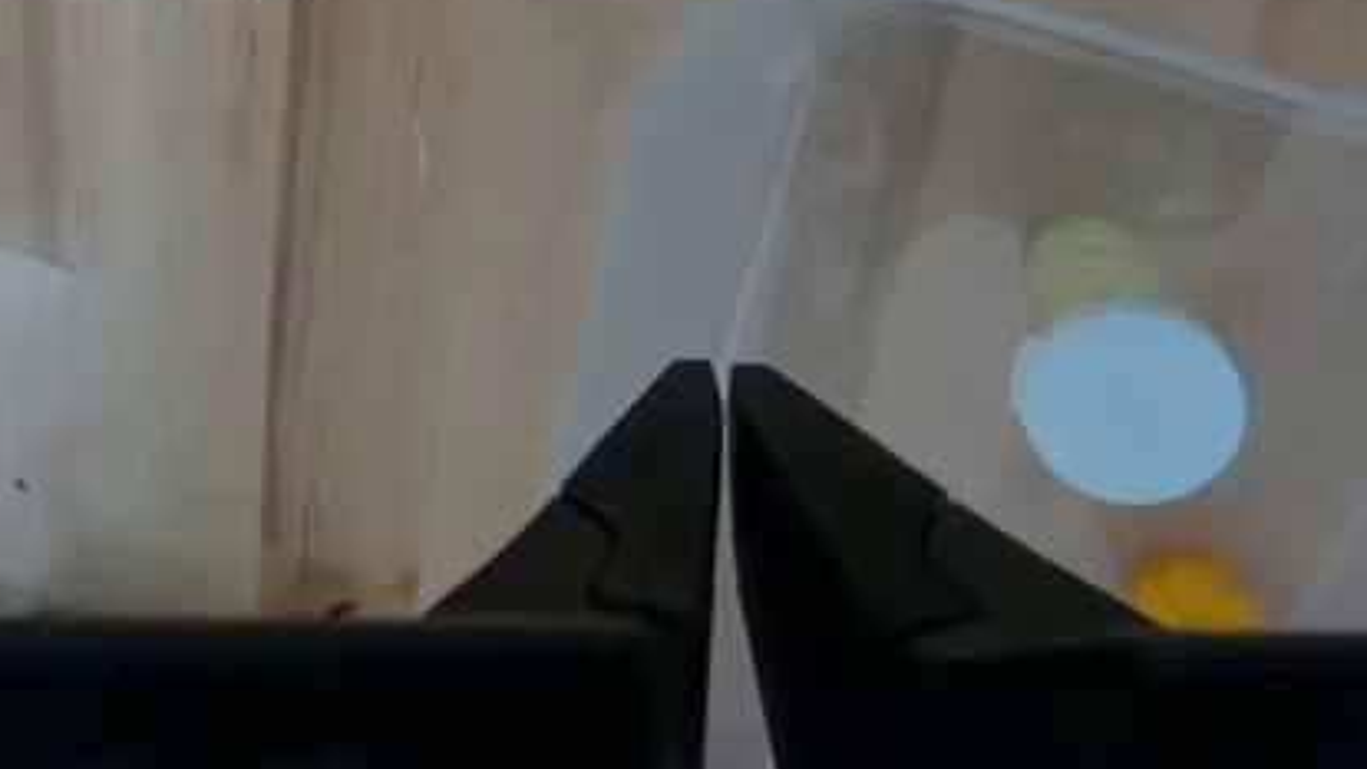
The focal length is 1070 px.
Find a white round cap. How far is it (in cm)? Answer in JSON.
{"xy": [1127, 377], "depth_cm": 13.8}
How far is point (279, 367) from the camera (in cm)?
26.3
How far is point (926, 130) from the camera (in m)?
0.201
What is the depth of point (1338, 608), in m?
0.203
